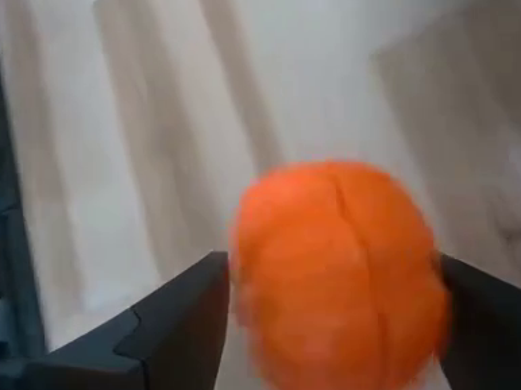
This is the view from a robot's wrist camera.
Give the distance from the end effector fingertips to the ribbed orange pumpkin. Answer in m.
Something like 0.027 metres.
